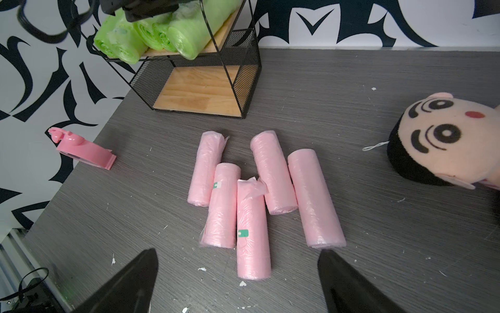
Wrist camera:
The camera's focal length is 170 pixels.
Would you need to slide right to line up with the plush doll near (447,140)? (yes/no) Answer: Yes
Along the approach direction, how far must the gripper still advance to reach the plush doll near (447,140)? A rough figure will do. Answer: 5 in
